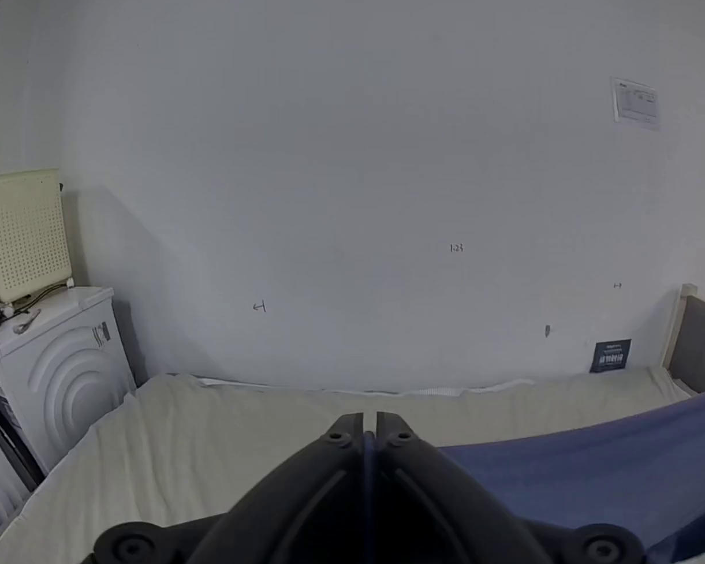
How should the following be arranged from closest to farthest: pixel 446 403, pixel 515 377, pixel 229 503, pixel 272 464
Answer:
pixel 229 503, pixel 272 464, pixel 446 403, pixel 515 377

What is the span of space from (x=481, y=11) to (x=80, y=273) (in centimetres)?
190.2

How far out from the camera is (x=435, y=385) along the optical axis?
1.075m

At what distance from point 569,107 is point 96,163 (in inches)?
68.81

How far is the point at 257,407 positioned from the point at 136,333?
0.725 meters

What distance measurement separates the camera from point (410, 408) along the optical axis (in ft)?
3.008

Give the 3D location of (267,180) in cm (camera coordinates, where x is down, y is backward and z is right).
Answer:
(-31.3, -97.1, -26.8)

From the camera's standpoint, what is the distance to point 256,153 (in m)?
0.951

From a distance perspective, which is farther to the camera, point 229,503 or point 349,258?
point 349,258

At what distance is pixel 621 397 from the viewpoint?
793mm

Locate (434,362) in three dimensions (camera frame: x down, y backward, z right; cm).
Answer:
(27.4, -106.4, 27.4)

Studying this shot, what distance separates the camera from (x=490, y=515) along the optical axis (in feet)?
0.175

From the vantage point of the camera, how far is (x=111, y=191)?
106.0cm

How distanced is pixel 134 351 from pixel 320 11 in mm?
1522

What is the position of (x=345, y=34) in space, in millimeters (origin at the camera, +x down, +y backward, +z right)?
(-743, -808, -28)

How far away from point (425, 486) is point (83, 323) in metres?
1.259

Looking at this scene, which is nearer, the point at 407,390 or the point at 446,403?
the point at 446,403

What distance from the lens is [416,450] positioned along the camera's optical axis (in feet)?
0.272

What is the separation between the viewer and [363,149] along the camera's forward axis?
2.977 ft

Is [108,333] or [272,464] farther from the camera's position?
[108,333]

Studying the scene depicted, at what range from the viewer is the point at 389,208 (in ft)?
3.103

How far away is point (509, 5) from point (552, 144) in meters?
0.476

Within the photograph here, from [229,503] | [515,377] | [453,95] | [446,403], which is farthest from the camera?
[515,377]
